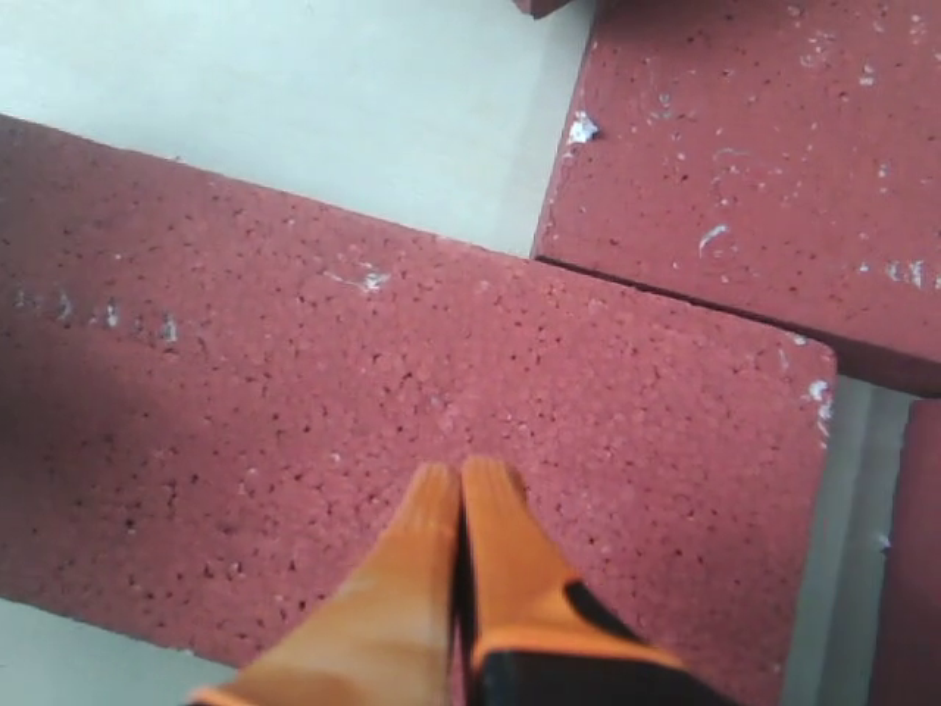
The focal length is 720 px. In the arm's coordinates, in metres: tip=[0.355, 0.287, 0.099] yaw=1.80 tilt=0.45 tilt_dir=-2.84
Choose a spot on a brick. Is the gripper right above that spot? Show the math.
Brick: at (756, 180)
Going straight down, the gripper lands at: (469, 471)
Offset right in the image: about 0.076 m
Offset up in the image: about 0.078 m
Image right, in the arm's axes = (cos(yaw), sin(yaw)) = (cos(1.80), sin(1.80)) = (-0.227, 0.974)
Image up, in the arm's axes = (-sin(yaw), cos(yaw)) = (-0.974, -0.227)
Move = offset right * image right + offset up * image up = 0.076 * (-0.227, 0.974) + 0.078 * (-0.974, -0.227) = (-0.093, 0.056) m
Goal = tip + move = (0.355, 0.287) + (-0.093, 0.056) = (0.262, 0.343) m
Distance to move = sqrt((-0.093)^2 + 0.056^2) = 0.109 m
Lined up (within 0.02 m)? 0.109 >= 0.02, so no
